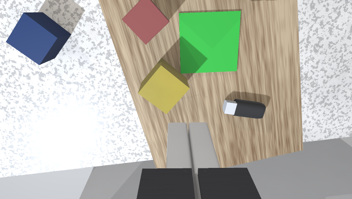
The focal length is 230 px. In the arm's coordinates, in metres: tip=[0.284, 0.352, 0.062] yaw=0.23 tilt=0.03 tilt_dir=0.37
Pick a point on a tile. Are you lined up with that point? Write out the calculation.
Tile: at (209, 41)
Going straight down, the gripper lands at: (179, 88)
Offset right in the image ≈ 0.037 m
Offset up in the image ≈ 0.046 m
Image right, in the arm's axes = (cos(yaw), sin(yaw)) = (cos(0.23), sin(0.23)) = (0.974, 0.228)
Image up, in the arm's axes = (-sin(yaw), cos(yaw)) = (-0.228, 0.974)
Move = offset right · image right + offset up · image up = 0.037 · (0.974, 0.228) + 0.046 · (-0.228, 0.974) = (0.026, 0.053) m
Target = tip + move = (0.284, 0.352) + (0.026, 0.053) = (0.310, 0.405) m
Distance to move = √(0.026² + 0.053²) = 0.059 m
Lined up (within 0.02 m)? 0.059 ≥ 0.02, so no
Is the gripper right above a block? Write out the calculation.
Block: at (164, 86)
Going straight down, the gripper lands at: (179, 88)
Offset right in the image ≈ -0.018 m
Offset up in the image ≈ 0.003 m
Image right, in the arm's axes = (cos(yaw), sin(yaw)) = (cos(0.23), sin(0.23)) = (0.974, 0.228)
Image up, in the arm's axes = (-sin(yaw), cos(yaw)) = (-0.228, 0.974)
Move = offset right · image right + offset up · image up = -0.018 · (0.974, 0.228) + 0.003 · (-0.228, 0.974) = (-0.018, -0.001) m
Target = tip + move = (0.284, 0.352) + (-0.018, -0.001) = (0.266, 0.351) m
Distance to move = √((-0.018)² + (-0.001)²) = 0.018 m
Lined up (within 0.02 m)? 0.018 < 0.02, so yes
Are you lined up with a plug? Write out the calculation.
Plug: at (244, 108)
Going straight down, the gripper lands at: (179, 88)
Offset right in the image ≈ 0.085 m
Offset up in the image ≈ -0.037 m
Image right, in the arm's axes = (cos(yaw), sin(yaw)) = (cos(0.23), sin(0.23)) = (0.974, 0.228)
Image up, in the arm's axes = (-sin(yaw), cos(yaw)) = (-0.228, 0.974)
Move = offset right · image right + offset up · image up = 0.085 · (0.974, 0.228) + (-0.037) · (-0.228, 0.974) = (0.091, -0.017) m
Target = tip + move = (0.284, 0.352) + (0.091, -0.017) = (0.375, 0.335) m
Distance to move = √(0.091² + (-0.017)²) = 0.093 m
Lined up (within 0.02 m)? 0.093 ≥ 0.02, so no
